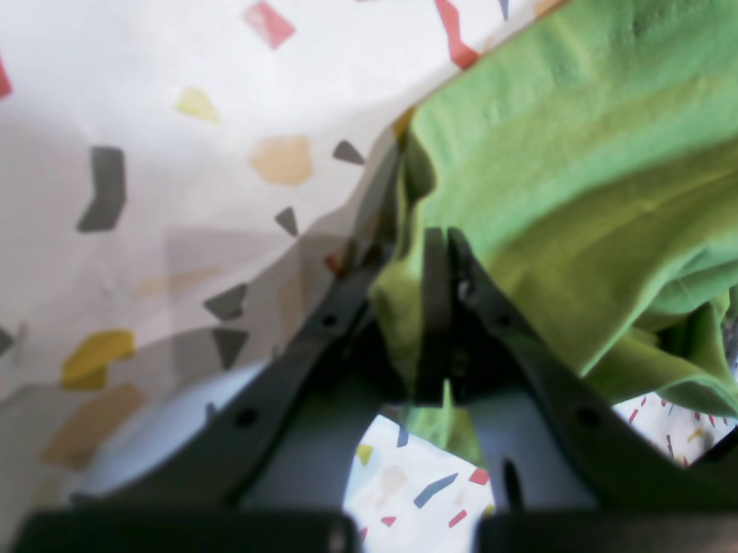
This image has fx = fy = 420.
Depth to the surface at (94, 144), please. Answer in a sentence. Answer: The surface at (94, 144) sits about 7.5 cm away.
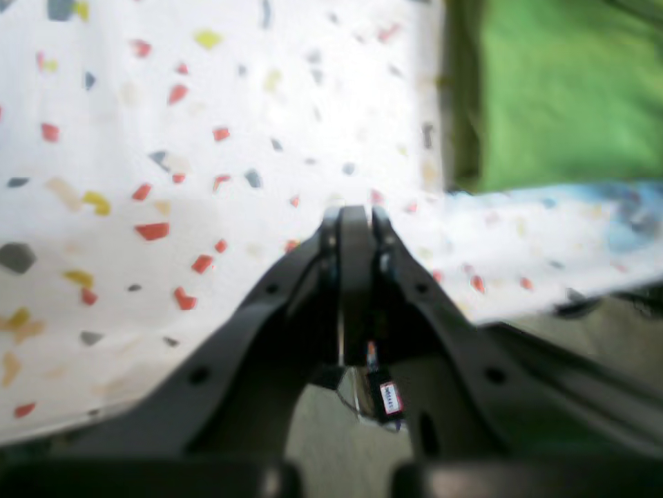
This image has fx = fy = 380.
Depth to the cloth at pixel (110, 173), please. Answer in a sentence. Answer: The cloth at pixel (110, 173) sits about 18.2 cm away.
